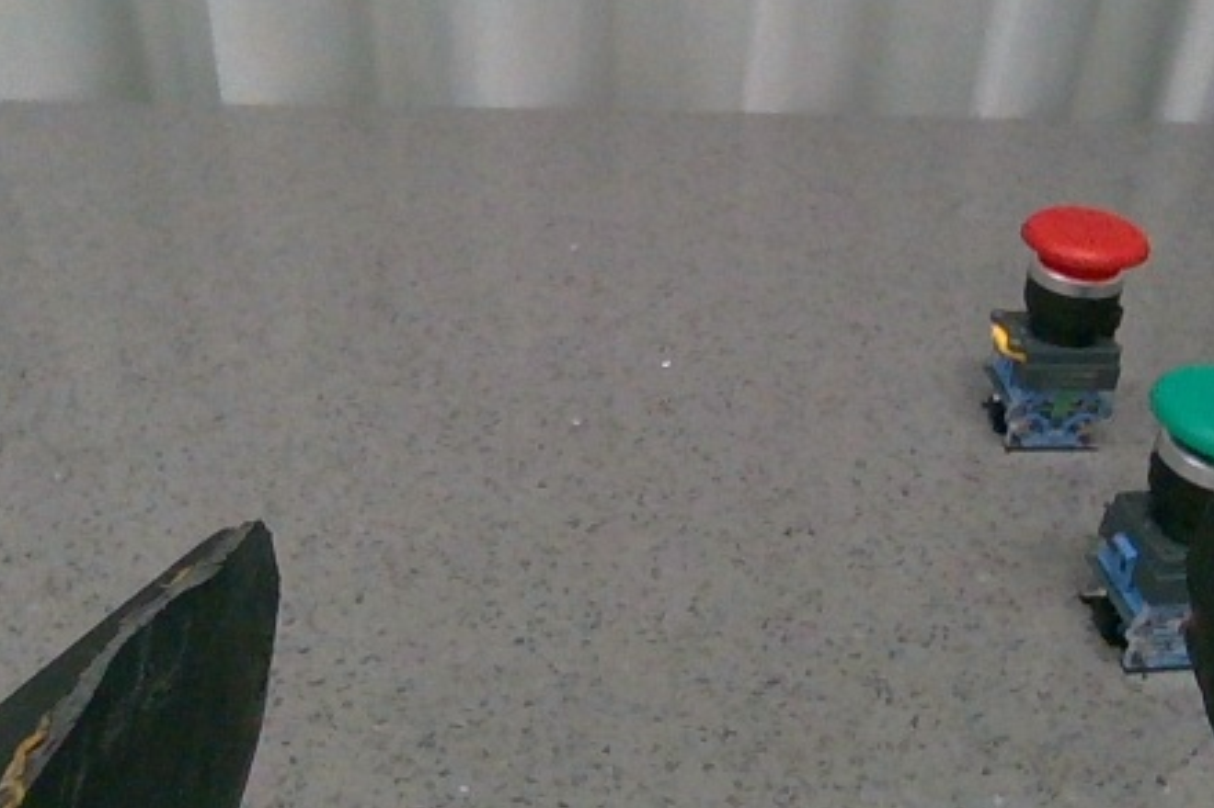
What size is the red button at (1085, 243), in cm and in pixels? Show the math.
Actual span ≈ 3.8 cm
Endpoints: (1021, 236), (1150, 251)
Apparent span = √((1150 − 1021)² + (251 − 236)²) = 130 px
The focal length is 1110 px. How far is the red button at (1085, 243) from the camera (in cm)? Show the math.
Depth = focal length × actual span ÷ apparent span = 1110 × 3.8 ÷ 130 = 32.4 cm
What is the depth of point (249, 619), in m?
0.092
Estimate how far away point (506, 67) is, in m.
0.660
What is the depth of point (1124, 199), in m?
0.565
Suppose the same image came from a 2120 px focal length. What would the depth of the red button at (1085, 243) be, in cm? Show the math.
Depth = focal length × actual span ÷ apparent span = 2120 × 3.8 ÷ 130 = 62.0 cm
